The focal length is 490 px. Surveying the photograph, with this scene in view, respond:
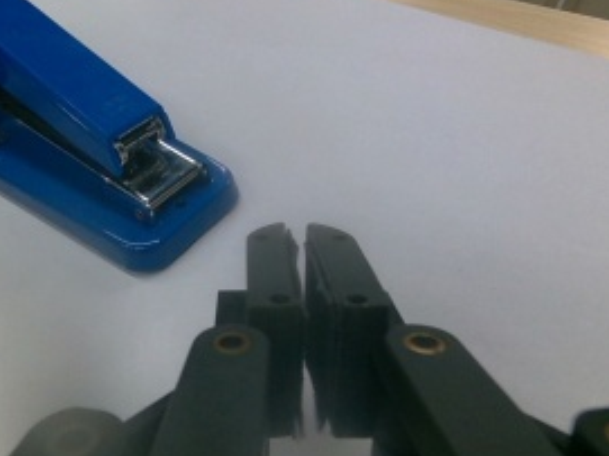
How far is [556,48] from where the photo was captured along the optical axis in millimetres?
258

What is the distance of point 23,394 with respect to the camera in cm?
11.8

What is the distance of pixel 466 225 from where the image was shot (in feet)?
0.553

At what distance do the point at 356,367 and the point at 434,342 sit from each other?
1.2 centimetres

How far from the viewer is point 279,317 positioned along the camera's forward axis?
0.072 m

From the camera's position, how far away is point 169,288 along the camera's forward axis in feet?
0.470

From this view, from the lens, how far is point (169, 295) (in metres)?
0.142

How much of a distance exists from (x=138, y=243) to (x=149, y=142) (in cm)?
3.3

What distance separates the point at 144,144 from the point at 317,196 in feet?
0.204

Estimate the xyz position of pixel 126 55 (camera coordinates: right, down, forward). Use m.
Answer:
(-0.090, -0.087, 0.239)

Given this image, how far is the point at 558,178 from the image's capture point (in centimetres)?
18.7

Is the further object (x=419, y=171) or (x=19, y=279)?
(x=419, y=171)

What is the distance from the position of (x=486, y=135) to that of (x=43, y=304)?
0.174 meters

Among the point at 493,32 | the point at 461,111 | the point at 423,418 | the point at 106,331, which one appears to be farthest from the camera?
the point at 493,32

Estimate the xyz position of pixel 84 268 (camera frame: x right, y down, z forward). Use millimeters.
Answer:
(-69, 13, 146)

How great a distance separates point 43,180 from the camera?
0.157 meters

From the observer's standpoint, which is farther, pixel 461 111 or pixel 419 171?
pixel 461 111

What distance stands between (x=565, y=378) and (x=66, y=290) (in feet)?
0.460

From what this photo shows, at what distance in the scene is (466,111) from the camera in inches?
8.46

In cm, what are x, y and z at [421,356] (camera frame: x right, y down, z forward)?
(1.5, 1.6, 6.3)

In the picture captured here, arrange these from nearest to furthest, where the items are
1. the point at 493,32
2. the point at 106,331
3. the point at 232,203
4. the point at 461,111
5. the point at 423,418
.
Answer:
the point at 423,418
the point at 106,331
the point at 232,203
the point at 461,111
the point at 493,32

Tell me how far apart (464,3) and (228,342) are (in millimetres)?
348

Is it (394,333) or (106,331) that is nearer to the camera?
(394,333)
